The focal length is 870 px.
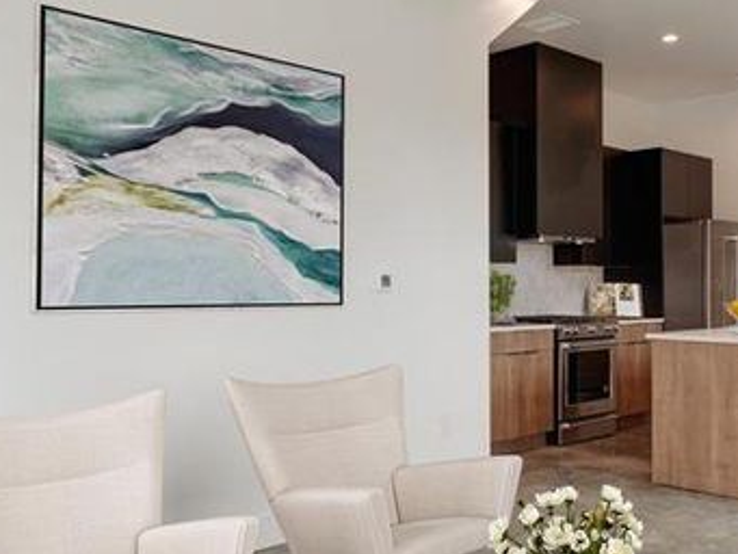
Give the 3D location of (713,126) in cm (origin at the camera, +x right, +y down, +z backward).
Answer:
(332, -144, -815)

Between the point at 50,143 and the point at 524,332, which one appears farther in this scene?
the point at 524,332

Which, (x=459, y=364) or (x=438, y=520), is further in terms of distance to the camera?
(x=459, y=364)

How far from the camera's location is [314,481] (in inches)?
125

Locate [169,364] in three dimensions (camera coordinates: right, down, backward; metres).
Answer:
(-0.82, 0.37, -3.73)

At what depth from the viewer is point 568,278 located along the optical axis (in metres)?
7.52

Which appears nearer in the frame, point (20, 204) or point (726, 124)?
point (20, 204)

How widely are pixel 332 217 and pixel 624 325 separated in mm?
3646

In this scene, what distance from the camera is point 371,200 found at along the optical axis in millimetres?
4464

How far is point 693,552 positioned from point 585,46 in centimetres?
403

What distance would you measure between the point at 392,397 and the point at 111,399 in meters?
1.13

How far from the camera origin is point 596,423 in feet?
21.6

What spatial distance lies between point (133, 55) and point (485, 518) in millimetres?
2288

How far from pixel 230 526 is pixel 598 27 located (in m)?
4.78

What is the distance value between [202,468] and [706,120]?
20.8 ft

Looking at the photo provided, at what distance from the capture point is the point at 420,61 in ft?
15.6

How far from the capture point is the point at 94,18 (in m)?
3.52

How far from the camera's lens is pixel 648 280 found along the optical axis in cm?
753

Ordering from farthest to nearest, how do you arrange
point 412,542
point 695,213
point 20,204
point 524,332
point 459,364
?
point 695,213 → point 524,332 → point 459,364 → point 20,204 → point 412,542

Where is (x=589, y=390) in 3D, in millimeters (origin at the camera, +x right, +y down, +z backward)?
(1682, 855, -6488)

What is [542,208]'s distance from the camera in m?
6.28

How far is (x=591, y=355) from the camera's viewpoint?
649 cm

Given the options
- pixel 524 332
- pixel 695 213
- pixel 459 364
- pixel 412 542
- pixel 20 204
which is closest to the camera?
pixel 412 542
